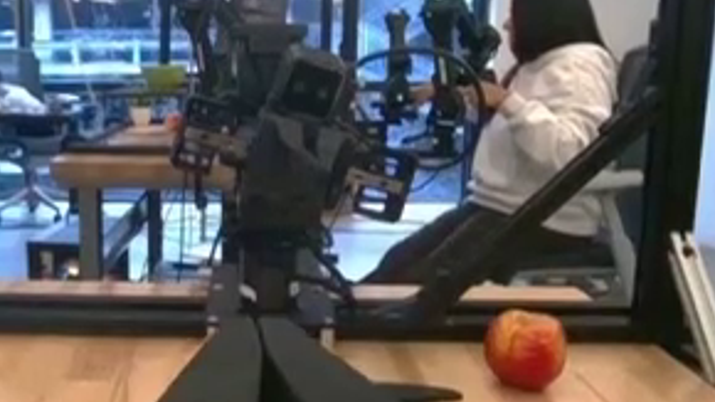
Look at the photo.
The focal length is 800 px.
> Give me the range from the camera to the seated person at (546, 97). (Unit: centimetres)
Approximately 228.3 cm
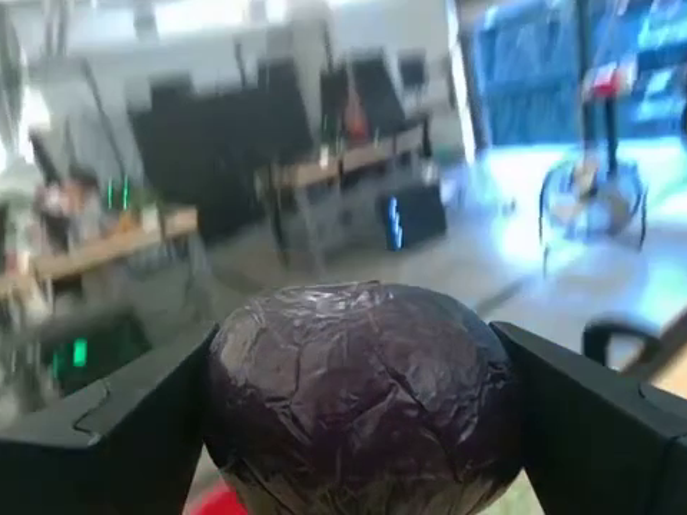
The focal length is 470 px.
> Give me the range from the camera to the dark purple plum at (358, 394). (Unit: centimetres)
Approximately 7.4 cm
